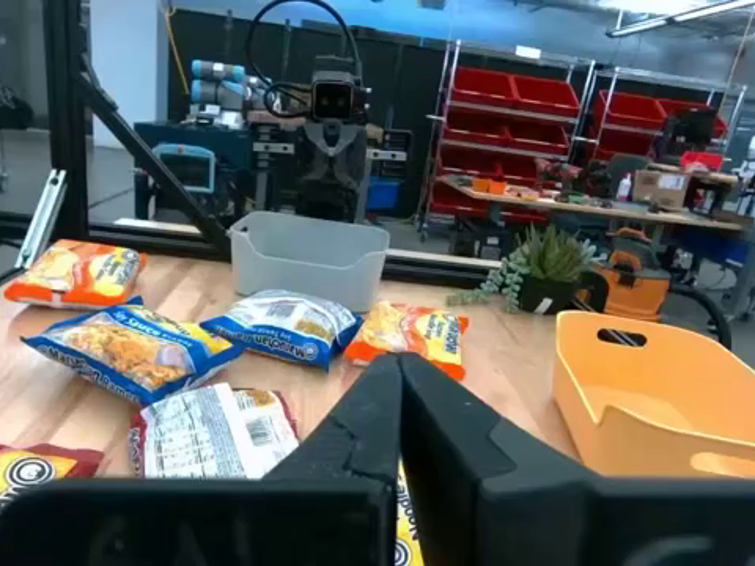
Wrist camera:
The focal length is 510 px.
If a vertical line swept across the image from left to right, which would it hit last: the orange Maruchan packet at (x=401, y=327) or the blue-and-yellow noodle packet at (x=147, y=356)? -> The orange Maruchan packet.
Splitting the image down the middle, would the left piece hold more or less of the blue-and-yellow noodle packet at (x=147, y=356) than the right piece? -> More.
